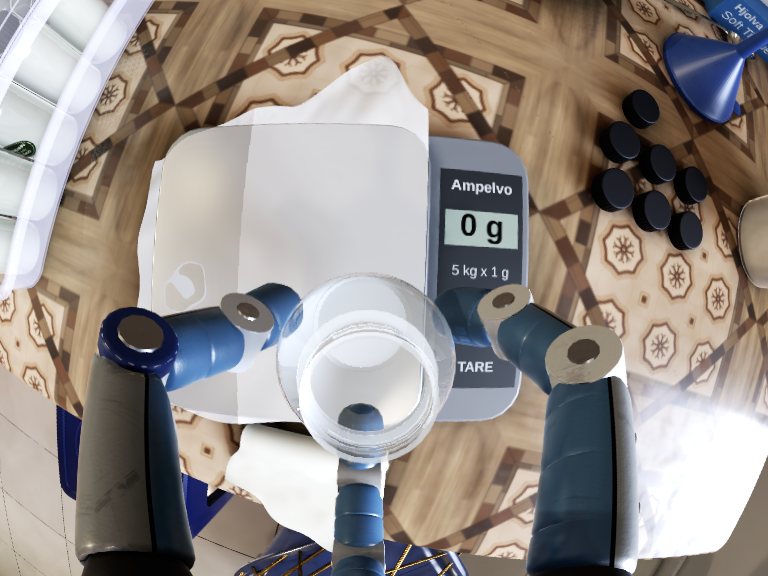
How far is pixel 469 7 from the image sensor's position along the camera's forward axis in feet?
0.908

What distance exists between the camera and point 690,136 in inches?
11.18

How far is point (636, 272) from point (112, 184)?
18.07 inches

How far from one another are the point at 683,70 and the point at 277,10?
0.404 m

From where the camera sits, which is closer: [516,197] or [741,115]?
[516,197]

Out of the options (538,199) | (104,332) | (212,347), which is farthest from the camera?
(538,199)

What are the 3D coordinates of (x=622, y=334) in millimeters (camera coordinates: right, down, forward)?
(202, 39, 281)

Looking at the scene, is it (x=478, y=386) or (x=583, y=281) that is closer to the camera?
(x=478, y=386)

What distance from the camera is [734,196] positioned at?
0.938 ft

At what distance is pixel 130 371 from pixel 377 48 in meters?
0.305

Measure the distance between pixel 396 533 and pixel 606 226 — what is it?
31.0cm

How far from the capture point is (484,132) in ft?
0.910

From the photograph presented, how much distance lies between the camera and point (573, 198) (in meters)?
0.280

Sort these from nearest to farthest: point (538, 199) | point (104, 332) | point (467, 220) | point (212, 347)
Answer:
point (104, 332) → point (212, 347) → point (467, 220) → point (538, 199)

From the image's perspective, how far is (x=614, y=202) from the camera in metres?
0.263

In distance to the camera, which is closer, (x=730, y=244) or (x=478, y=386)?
(x=478, y=386)

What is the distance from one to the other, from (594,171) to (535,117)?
0.067m

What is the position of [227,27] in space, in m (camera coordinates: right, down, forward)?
(-0.140, -0.234, 0.271)

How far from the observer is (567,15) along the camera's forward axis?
0.280 metres

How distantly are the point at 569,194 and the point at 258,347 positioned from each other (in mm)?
273

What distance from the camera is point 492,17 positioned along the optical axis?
0.910 feet

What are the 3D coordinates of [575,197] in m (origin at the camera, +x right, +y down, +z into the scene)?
(0.155, -0.073, 0.280)

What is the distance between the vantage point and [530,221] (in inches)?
10.97
